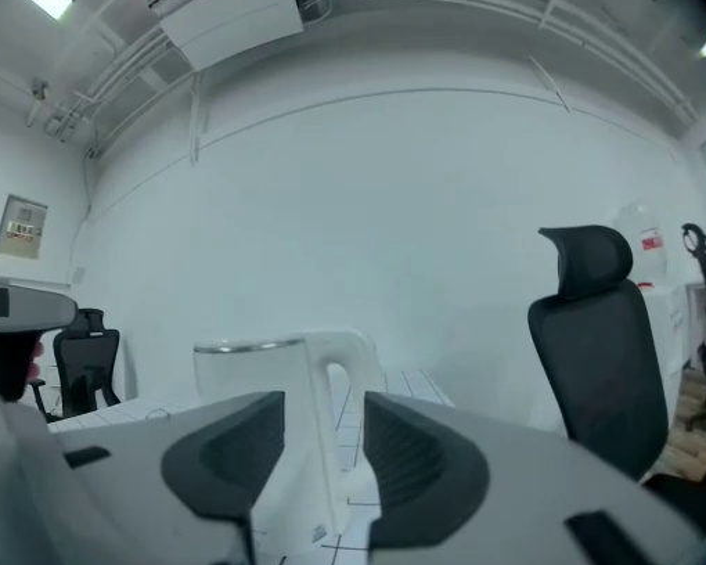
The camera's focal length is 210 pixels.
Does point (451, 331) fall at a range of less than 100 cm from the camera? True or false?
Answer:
true
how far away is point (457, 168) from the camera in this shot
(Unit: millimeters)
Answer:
817 mm
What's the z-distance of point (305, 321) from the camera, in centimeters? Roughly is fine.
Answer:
79 cm
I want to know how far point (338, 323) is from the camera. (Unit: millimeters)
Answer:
780 mm
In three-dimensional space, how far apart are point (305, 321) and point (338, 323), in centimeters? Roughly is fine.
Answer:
13 cm
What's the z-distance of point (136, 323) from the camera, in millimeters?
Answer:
848 mm
